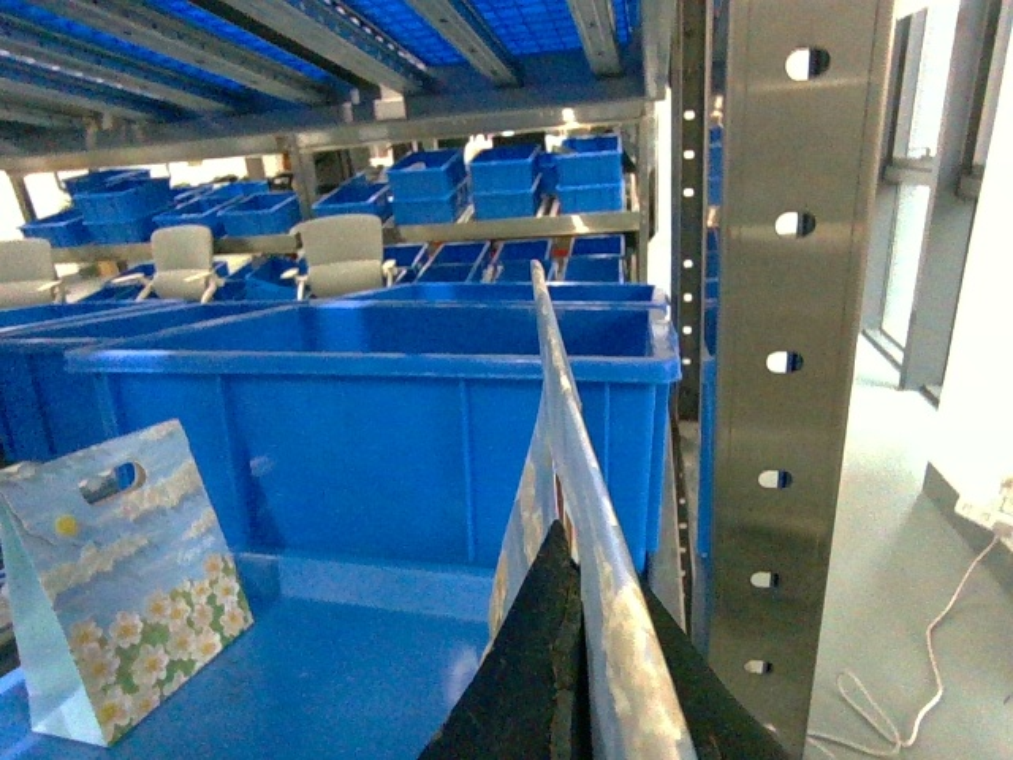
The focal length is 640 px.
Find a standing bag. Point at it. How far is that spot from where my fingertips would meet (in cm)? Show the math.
Where the fingertips would meet: pixel (576, 538), depth ≈ 10.1 cm
Standing bag: pixel (119, 578), depth ≈ 36.6 cm
Forward = object depth − fingertip depth = 36.6 − 10.1 = 26.5 cm
Right of the fingertips ≈ -24.0 cm
Down from the fingertips ≈ 8.3 cm
Straight-line distance = √(forward² + right² + down²) = √(26.5² + (-24.0)² + 8.3²) = 36.7 cm
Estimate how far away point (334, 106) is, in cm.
97.0
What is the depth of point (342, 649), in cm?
42.3
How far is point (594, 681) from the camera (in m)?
0.073
